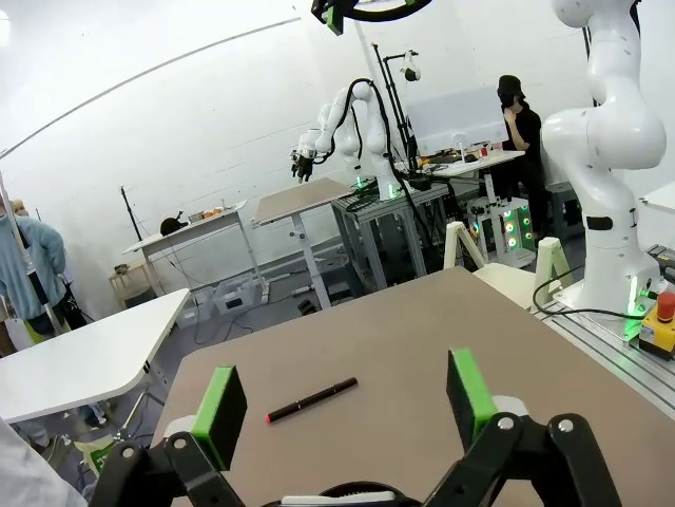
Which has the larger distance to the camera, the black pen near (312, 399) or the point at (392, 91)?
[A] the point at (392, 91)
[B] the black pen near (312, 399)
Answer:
A
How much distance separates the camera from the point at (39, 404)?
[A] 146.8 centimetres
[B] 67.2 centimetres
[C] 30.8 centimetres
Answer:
B
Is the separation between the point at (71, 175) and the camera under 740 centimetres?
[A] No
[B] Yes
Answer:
B
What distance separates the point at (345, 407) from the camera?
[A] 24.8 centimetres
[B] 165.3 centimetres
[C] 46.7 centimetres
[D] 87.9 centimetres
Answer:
C
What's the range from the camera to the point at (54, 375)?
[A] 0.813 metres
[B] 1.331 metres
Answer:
A
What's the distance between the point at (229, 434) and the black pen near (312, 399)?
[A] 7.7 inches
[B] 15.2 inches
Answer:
B
